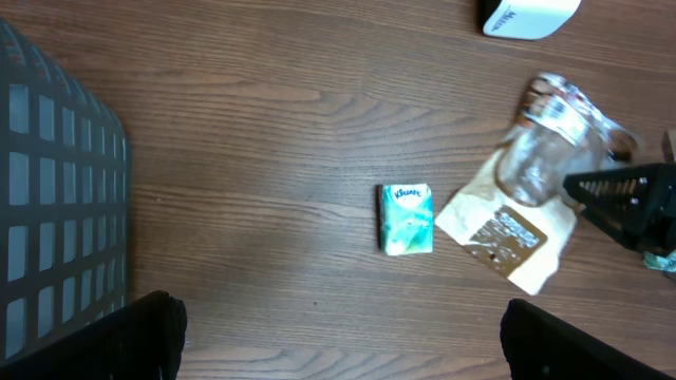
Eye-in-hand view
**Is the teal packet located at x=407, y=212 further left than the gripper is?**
No.

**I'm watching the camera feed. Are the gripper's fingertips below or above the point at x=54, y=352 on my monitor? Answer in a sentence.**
The gripper's fingertips appear above the point at x=54, y=352 in the 2D image.

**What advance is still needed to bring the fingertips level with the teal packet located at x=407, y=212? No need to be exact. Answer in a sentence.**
Looking down the gripper's axis, the fingertips are behind the teal packet located at x=407, y=212 by 24 cm.

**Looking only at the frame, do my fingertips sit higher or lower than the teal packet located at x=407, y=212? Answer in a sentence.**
The fingertips are lower in the frame.

